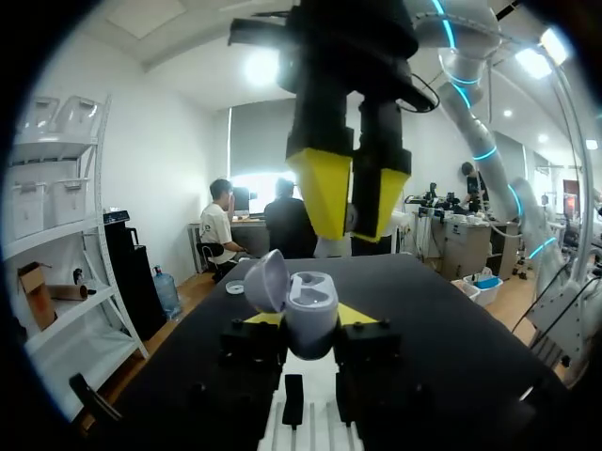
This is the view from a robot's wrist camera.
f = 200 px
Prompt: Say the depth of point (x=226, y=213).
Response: 1.66 m

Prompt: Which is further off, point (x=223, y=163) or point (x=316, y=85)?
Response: point (x=223, y=163)

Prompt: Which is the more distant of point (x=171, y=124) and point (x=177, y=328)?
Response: point (x=171, y=124)

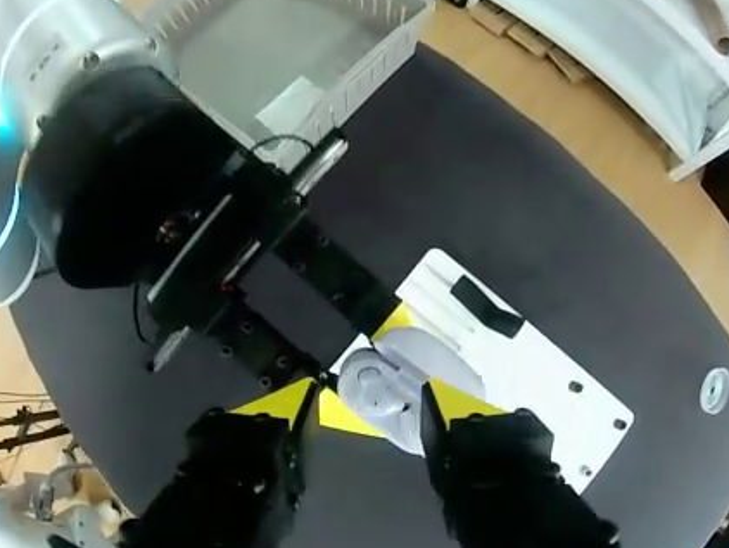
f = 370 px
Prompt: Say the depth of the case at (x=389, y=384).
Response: 0.13 m

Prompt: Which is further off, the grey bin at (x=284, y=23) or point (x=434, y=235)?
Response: the grey bin at (x=284, y=23)

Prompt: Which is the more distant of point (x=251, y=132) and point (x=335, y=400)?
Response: point (x=251, y=132)

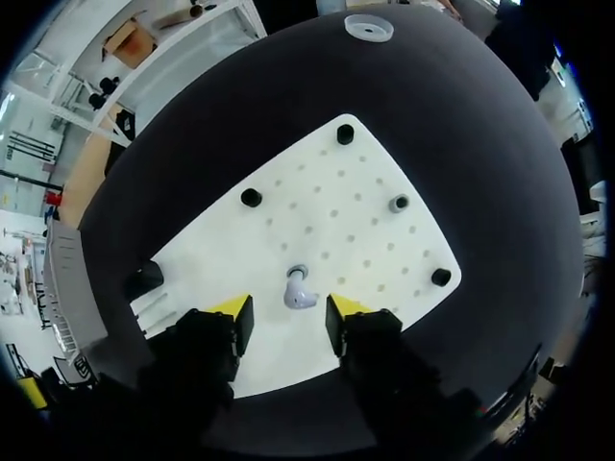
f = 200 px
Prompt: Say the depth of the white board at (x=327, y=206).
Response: 0.14 m

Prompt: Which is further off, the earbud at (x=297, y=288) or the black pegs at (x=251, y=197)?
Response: the black pegs

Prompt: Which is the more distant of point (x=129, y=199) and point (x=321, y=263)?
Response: point (x=129, y=199)

